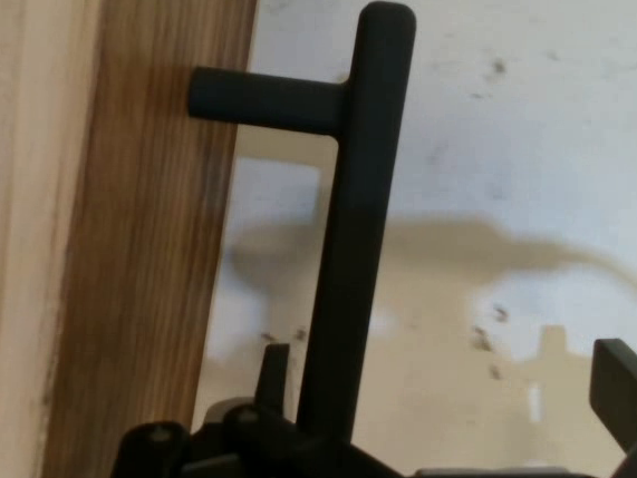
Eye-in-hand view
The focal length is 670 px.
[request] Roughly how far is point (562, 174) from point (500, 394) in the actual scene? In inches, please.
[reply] Somewhere around 3.1 in.
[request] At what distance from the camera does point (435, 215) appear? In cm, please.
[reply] About 23.7 cm.
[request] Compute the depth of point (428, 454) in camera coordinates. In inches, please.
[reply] Somewhere near 9.3 in.
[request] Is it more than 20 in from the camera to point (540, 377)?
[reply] no
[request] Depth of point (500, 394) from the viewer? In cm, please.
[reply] The depth is 23.3 cm.
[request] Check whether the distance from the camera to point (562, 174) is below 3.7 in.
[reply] no
